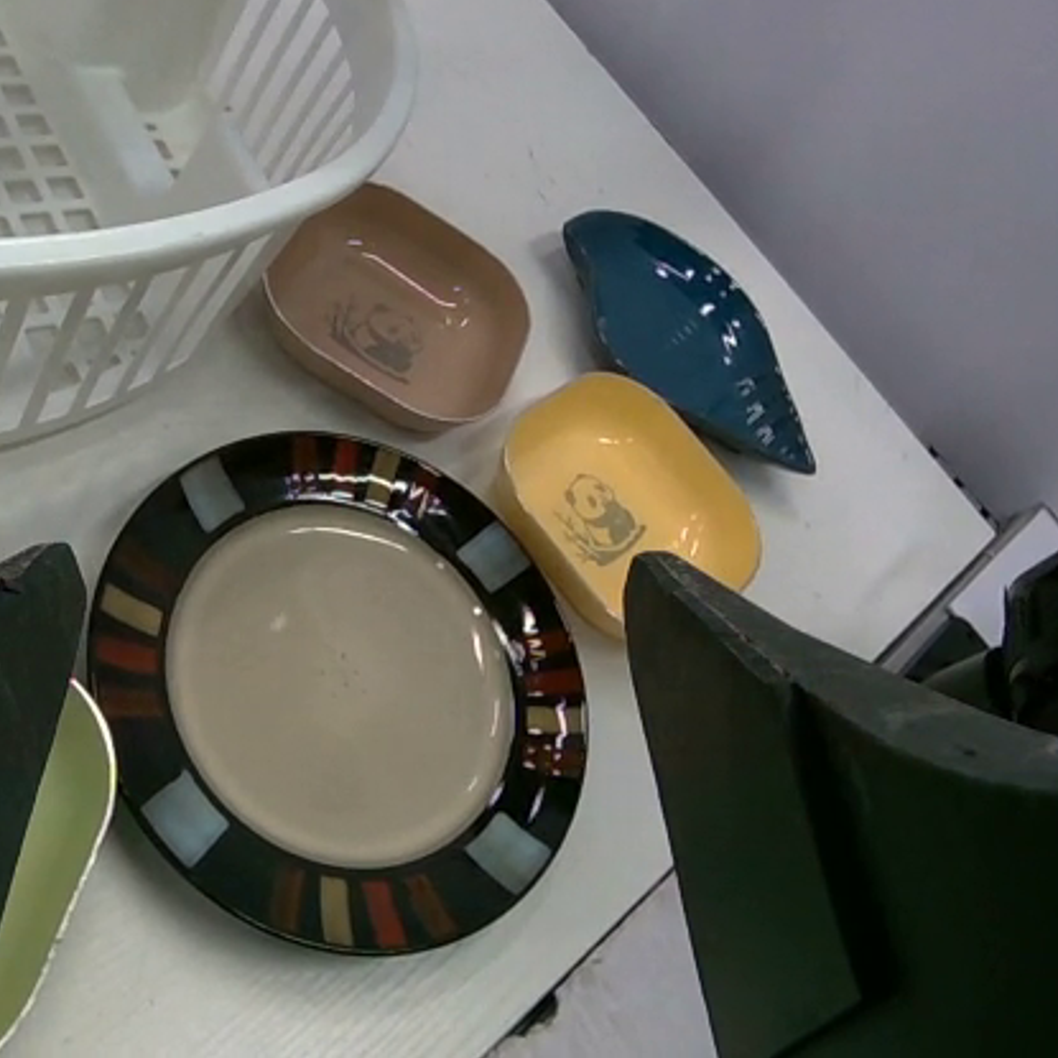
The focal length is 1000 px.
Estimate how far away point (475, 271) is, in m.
0.59
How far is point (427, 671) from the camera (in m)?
0.45
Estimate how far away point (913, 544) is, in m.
0.68
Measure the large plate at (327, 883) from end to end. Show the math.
Real size ≈ 21.7 cm
Opposite edges: (337, 437), (337, 949)
Size in pixels = 949 - 437 = 512 px
